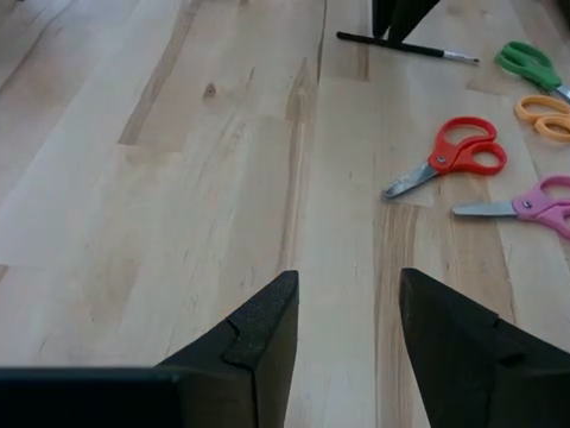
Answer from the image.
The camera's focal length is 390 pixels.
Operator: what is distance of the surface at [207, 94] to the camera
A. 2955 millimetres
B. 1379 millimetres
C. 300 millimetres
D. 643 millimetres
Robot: C. 300 millimetres
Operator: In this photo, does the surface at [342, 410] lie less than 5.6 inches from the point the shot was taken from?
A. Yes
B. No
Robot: B. No
